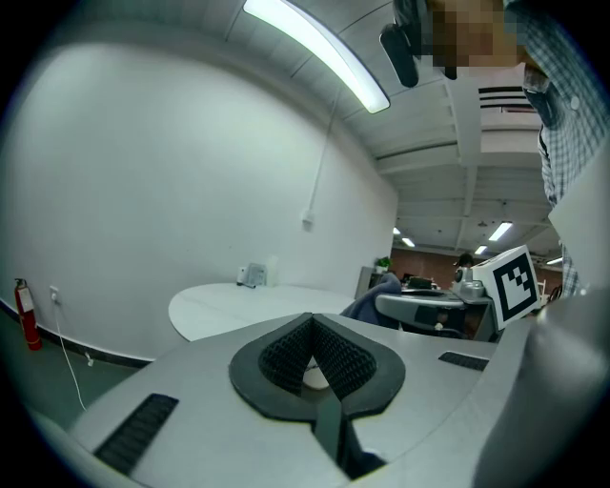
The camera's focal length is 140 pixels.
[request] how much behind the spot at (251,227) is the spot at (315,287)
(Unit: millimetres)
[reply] Roughly 393 millimetres
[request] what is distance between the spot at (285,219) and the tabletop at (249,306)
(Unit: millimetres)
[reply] Roughly 644 millimetres
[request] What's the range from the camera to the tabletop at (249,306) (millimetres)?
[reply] Roughly 599 millimetres
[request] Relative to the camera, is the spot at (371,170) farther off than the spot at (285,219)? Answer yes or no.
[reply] Yes
